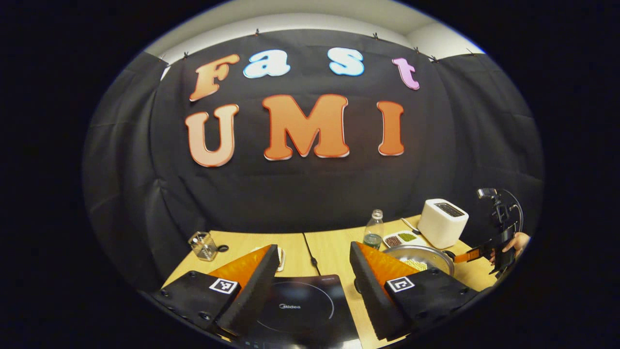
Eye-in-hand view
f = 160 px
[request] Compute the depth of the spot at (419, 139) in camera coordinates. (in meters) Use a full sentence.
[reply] The camera sees the spot at (419, 139) at a depth of 0.578 meters.
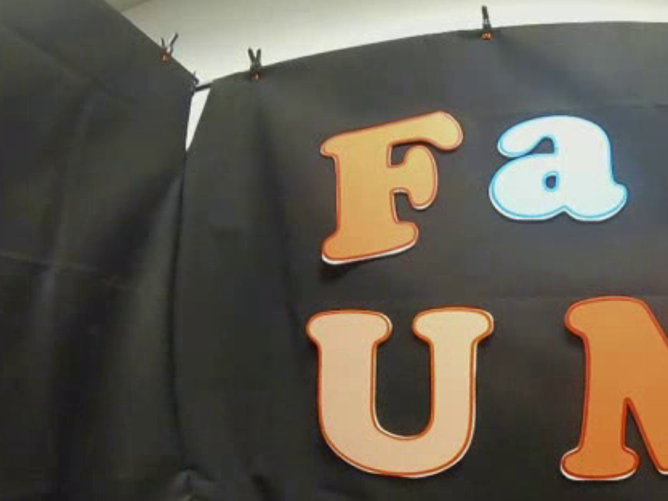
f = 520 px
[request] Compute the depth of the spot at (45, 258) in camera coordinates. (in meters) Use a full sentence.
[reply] The camera sees the spot at (45, 258) at a depth of 0.638 meters.
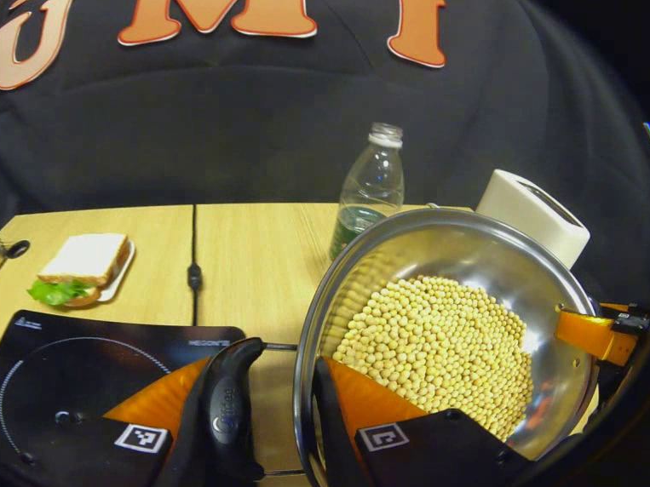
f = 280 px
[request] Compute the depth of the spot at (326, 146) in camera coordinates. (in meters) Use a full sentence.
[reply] The camera sees the spot at (326, 146) at a depth of 0.506 meters.
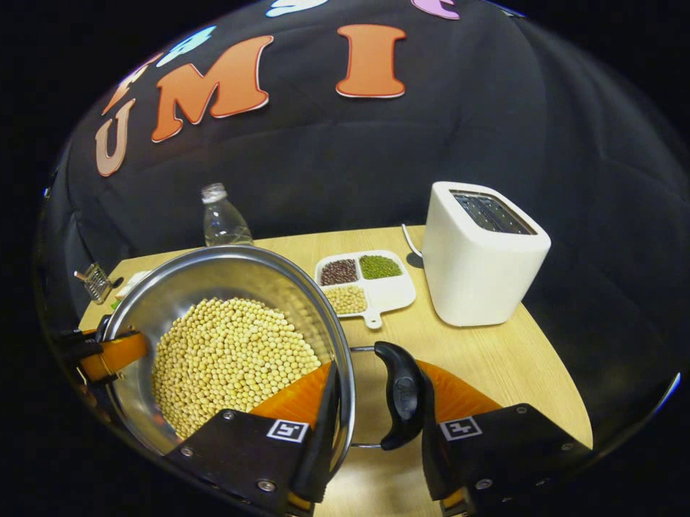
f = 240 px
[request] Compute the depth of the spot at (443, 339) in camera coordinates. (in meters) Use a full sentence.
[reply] The camera sees the spot at (443, 339) at a depth of 0.286 meters.
